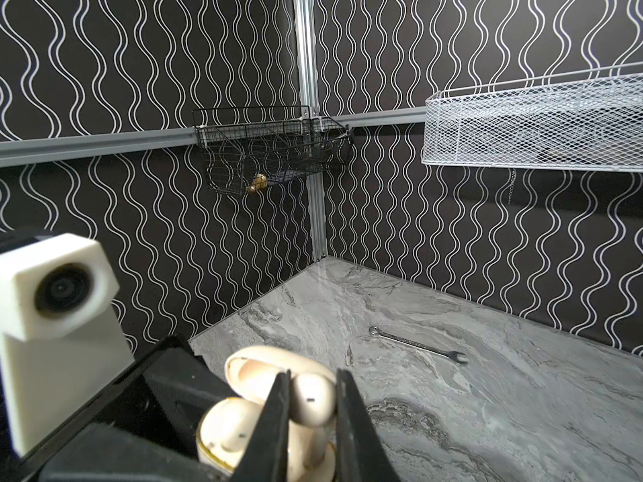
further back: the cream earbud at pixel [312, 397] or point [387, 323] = point [387, 323]
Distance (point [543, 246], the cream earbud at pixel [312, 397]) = 25 in
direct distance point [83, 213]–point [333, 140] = 22 in
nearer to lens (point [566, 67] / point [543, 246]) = point [566, 67]
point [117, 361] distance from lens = 6 in
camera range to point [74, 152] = 16 in
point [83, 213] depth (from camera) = 18 in
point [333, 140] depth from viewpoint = 28 in
